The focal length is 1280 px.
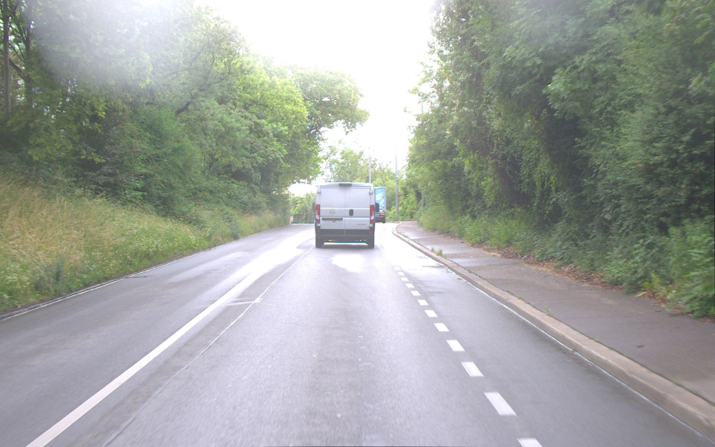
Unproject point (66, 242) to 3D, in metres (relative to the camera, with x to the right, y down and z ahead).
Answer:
(-6.25, 0.50, 27.55)

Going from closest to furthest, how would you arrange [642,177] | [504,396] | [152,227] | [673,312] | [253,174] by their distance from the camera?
[504,396], [673,312], [642,177], [152,227], [253,174]

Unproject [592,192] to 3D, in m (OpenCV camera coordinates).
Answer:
(4.75, -0.53, 25.53)

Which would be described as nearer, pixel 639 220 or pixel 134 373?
pixel 134 373

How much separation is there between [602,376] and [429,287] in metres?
11.8

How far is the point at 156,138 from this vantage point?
158 feet

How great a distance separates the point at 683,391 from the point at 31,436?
15.9ft

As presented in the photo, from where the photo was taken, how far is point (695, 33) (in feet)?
54.4

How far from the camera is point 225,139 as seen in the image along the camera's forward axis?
218 ft

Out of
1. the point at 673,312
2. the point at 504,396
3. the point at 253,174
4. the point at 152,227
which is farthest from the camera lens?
the point at 253,174

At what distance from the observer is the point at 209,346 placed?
1368 centimetres

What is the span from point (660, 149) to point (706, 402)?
922cm

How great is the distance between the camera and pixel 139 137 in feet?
152

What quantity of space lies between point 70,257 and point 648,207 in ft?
40.5

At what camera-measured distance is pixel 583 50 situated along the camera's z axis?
22667mm

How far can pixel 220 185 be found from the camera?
63835 millimetres

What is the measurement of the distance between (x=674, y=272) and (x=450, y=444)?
10.8 meters

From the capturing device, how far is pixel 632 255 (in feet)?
73.4

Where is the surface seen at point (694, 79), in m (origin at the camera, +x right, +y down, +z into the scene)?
(4.69, -1.92, 17.62)

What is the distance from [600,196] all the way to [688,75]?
626 centimetres

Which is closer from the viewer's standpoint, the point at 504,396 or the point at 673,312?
the point at 504,396

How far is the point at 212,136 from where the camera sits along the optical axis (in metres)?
62.8

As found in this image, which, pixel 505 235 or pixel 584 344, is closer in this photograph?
pixel 584 344
